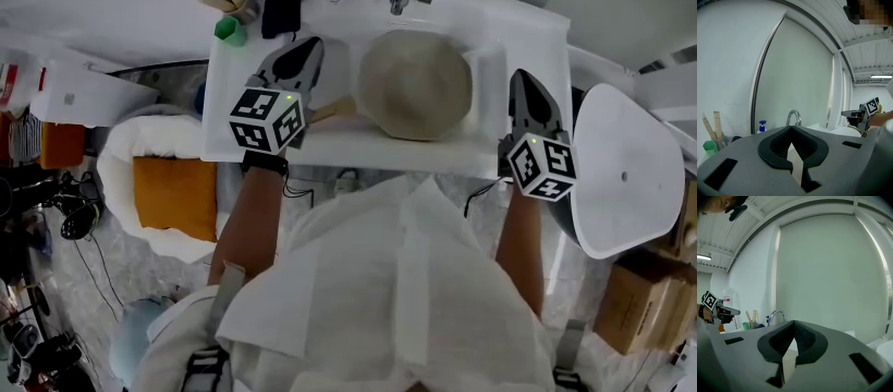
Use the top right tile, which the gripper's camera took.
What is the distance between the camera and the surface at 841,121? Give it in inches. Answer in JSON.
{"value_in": 52.6}
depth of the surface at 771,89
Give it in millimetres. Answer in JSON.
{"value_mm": 500}
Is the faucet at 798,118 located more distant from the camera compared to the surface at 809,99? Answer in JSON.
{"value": false}
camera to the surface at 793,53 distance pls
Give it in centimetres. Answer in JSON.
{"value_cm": 61.1}
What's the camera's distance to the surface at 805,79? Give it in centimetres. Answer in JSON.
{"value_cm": 72.5}
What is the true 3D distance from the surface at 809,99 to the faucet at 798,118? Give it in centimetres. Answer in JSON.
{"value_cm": 54.3}
